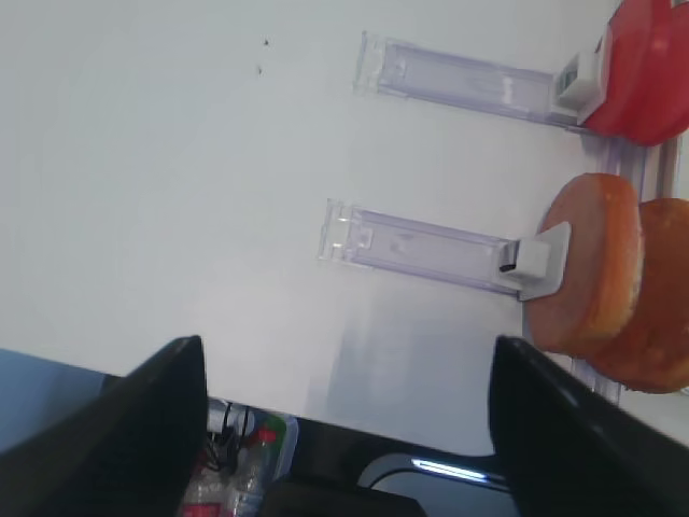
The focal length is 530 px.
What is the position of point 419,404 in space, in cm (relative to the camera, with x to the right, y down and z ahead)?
(4.3, 9.9, 31.1)

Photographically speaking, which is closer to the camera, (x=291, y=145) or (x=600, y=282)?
(x=600, y=282)

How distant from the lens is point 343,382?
1.024ft

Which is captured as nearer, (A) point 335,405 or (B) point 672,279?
(B) point 672,279

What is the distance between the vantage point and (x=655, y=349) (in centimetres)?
25.0

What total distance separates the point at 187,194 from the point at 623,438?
292mm

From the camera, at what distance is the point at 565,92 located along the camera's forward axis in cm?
32.0

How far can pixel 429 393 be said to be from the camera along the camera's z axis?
1.025 feet

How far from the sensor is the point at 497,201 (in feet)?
1.087

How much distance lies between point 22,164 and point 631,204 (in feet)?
1.121

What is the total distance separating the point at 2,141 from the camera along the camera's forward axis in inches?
13.03

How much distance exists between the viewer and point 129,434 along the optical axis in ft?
0.266

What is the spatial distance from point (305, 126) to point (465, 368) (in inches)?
7.05

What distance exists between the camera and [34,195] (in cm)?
32.6

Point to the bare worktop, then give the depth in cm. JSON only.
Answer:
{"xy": [163, 161], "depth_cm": 33.1}

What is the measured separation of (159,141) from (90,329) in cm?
12.1

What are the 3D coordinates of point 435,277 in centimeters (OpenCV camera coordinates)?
(5.5, 2.5, 32.2)

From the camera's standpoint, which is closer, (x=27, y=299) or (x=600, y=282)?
(x=600, y=282)
